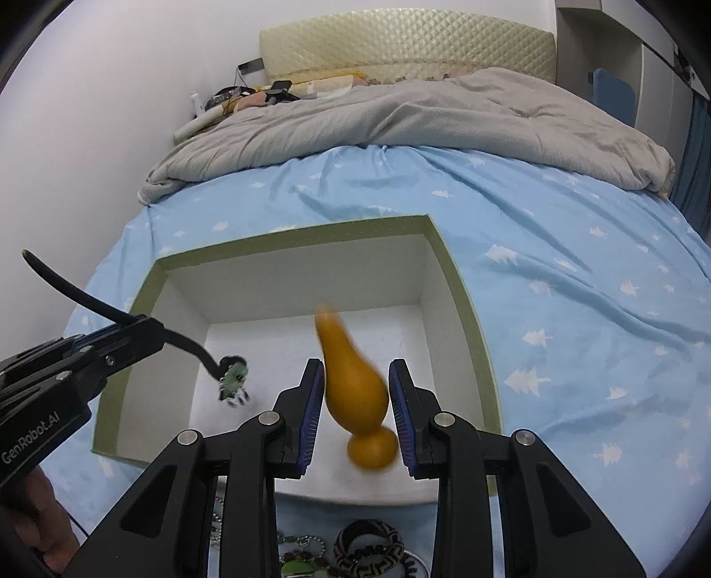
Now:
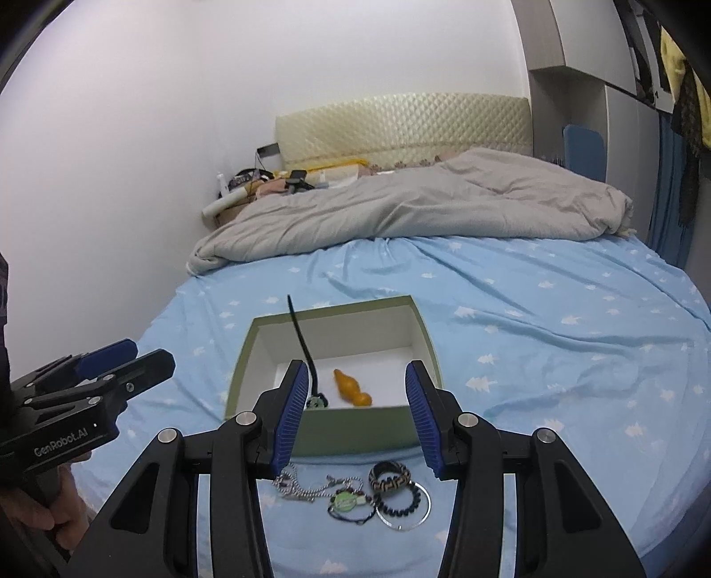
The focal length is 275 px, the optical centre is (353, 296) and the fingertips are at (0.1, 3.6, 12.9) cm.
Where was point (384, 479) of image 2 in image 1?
[360, 548]
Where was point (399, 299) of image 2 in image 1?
[405, 221]
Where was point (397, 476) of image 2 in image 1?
[381, 545]
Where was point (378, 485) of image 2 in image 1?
[348, 561]
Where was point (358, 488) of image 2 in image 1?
[318, 553]
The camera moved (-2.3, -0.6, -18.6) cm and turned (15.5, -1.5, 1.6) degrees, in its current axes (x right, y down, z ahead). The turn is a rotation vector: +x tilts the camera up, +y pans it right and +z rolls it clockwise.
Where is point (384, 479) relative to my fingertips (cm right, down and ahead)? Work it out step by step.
Match in image 1: (360, 548)
Lens distortion: too large to triangulate
Estimated depth ≈ 27.3 cm
Right of the camera ≈ 3.7 cm
Down from the camera ≈ 21.8 cm
Offset = (right, down, depth) - fingertips = (3.7, 21.8, 27.3) - (0.1, 3.6, 12.9) = (3.6, 18.2, 14.4) cm
If I closed now, would that point be between the fingertips? no
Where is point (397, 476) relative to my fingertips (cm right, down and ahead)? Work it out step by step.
Match in image 1: (381, 545)
Lens distortion: too large to triangulate
Estimated depth ≈ 26.1 cm
Right of the camera ≈ 4.9 cm
Down from the camera ≈ 20.5 cm
Offset = (right, down, depth) - fingertips = (4.9, 20.5, 26.1) - (0.1, 3.6, 12.9) = (4.8, 16.9, 13.2) cm
If I closed now, would that point be between the fingertips? no
